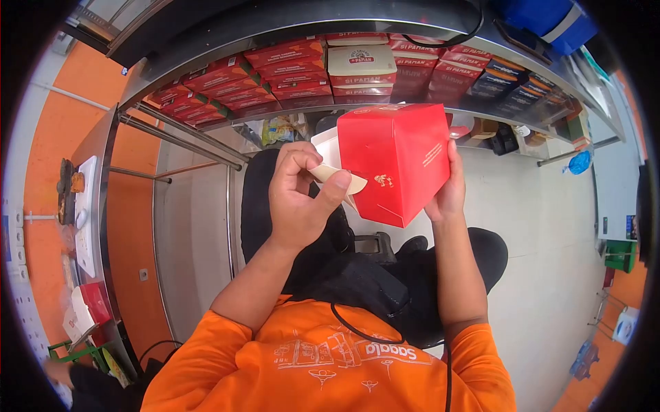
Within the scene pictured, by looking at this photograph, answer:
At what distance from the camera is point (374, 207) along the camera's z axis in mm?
221

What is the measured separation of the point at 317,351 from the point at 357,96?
65.2 centimetres

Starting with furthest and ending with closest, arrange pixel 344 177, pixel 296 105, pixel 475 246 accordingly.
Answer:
pixel 296 105, pixel 475 246, pixel 344 177

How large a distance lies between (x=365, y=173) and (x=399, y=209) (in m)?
0.05

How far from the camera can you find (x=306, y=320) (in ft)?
1.01

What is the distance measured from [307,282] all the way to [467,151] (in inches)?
42.11

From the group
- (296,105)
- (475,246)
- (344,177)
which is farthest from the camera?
(296,105)

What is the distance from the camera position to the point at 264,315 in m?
0.33

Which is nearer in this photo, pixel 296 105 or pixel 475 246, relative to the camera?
pixel 475 246

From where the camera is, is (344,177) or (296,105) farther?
(296,105)

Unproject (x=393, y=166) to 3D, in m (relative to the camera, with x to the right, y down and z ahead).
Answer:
(0.056, -0.042, 0.178)

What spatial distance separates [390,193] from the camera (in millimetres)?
194

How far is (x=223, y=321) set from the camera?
26.5cm

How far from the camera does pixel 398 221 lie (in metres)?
0.20

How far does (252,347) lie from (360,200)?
22.1 centimetres

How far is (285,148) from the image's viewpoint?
9.55 inches

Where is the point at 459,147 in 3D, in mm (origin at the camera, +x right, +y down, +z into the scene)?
(682, -346, 930)

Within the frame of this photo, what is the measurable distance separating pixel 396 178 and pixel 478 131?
1.00 metres

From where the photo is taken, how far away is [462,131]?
2.537 feet

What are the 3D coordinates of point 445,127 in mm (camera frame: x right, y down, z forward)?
(171, -126, 261)

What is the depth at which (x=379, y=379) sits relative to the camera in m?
0.19

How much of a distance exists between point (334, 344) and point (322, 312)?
71 mm
